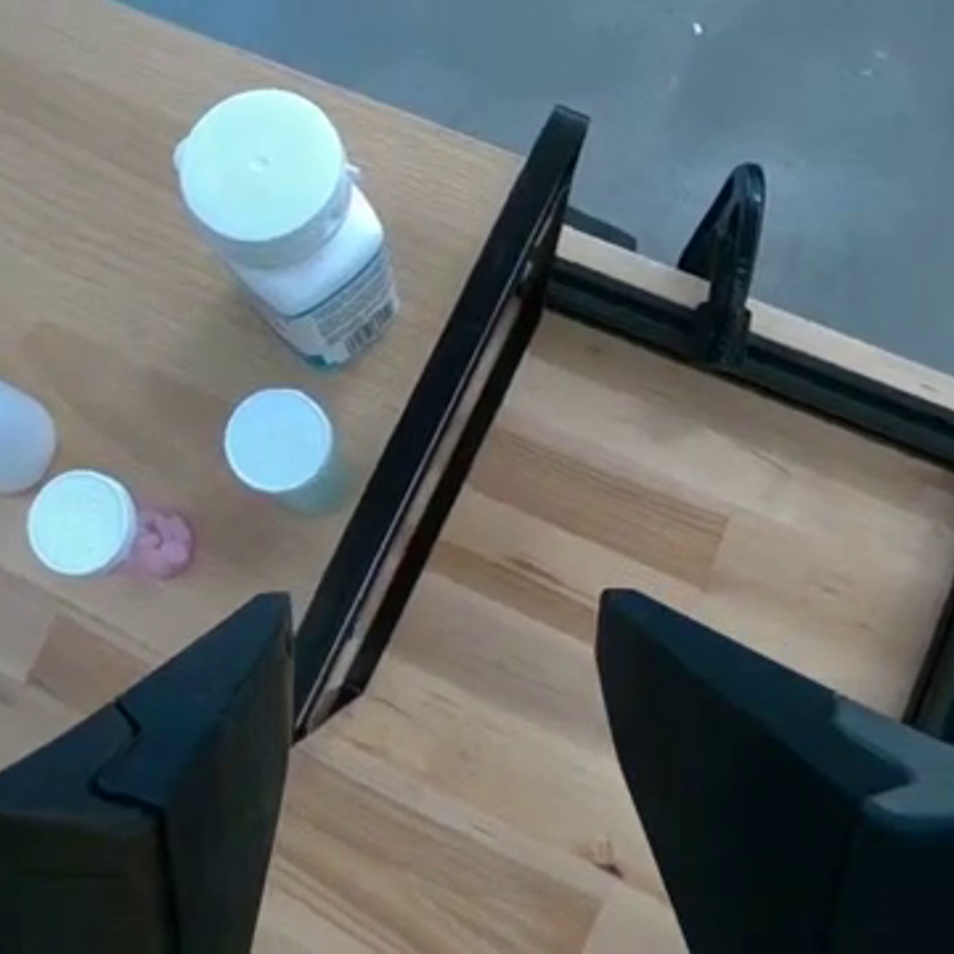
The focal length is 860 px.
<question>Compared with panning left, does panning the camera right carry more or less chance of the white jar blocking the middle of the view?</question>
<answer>less</answer>
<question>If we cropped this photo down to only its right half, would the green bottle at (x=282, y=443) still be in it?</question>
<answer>no</answer>
